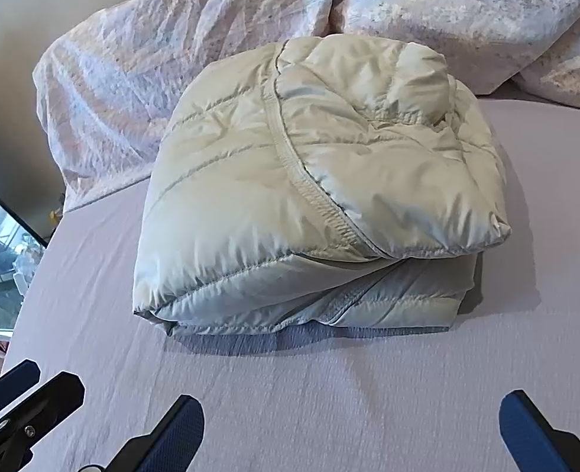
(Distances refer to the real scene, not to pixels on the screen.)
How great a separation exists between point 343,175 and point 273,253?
0.201 feet

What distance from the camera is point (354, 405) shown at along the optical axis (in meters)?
0.234

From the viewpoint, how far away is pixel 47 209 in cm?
101.9

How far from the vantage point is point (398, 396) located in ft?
0.744

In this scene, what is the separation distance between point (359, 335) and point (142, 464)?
215 mm

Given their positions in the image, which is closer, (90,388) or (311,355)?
(311,355)

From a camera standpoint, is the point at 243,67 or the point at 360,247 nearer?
the point at 360,247

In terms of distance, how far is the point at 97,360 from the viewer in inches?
14.04

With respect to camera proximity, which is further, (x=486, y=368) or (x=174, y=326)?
(x=174, y=326)

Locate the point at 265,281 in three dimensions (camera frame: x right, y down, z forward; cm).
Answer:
(-1.5, 2.7, 22.4)

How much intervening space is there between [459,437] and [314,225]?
16.6 centimetres

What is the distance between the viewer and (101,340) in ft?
1.219

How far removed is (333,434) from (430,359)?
0.087 meters

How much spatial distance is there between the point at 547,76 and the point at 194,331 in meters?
0.471

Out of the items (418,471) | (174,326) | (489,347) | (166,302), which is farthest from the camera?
(174,326)

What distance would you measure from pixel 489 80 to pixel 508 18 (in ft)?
0.285

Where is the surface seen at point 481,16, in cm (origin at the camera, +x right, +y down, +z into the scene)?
(19.5, -25.7, 31.7)

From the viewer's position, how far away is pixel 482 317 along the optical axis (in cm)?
23.8

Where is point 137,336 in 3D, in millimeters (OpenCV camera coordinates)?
(-163, 98, 352)

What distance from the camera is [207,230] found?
9.26 inches

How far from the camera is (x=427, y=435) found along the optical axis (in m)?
0.202

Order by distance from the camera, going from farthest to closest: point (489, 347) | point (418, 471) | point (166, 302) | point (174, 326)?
point (174, 326) → point (166, 302) → point (489, 347) → point (418, 471)

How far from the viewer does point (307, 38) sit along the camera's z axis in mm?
328
